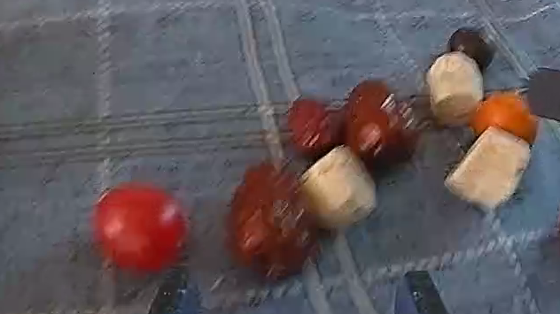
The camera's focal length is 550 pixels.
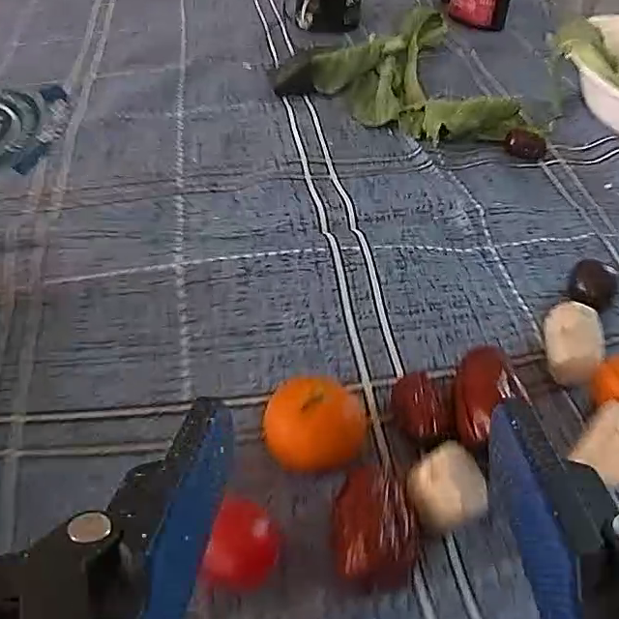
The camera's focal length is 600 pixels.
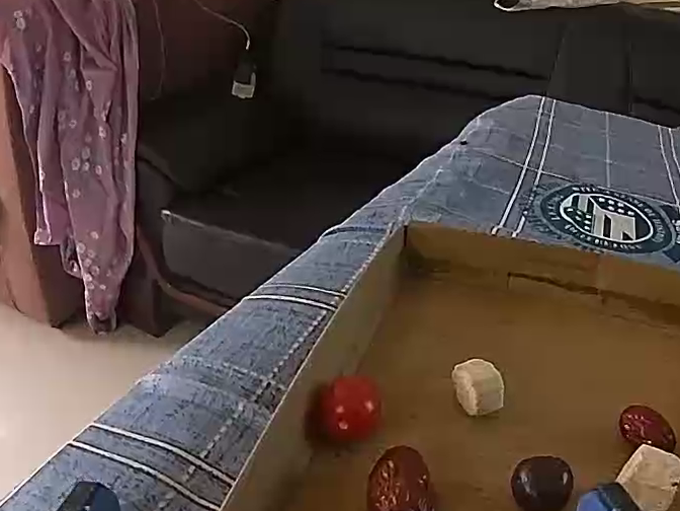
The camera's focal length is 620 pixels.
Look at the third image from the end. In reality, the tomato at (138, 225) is 3.2 cm wide.
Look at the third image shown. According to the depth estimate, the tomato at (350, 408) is 27.0 cm from the camera.
